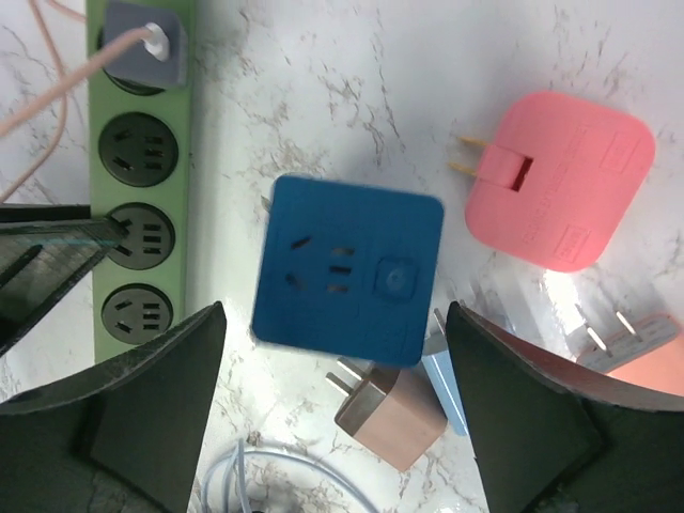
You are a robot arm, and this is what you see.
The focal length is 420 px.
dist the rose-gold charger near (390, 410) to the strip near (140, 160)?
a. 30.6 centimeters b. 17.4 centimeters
b.
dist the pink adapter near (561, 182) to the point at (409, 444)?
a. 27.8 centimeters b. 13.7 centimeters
b.
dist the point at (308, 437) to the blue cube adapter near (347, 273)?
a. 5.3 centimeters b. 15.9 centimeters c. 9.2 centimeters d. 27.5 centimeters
b.
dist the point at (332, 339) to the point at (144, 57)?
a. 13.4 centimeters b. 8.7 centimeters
a.
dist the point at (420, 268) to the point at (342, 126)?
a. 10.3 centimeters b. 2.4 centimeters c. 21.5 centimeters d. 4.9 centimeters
a.
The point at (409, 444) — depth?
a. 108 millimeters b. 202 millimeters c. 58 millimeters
b.
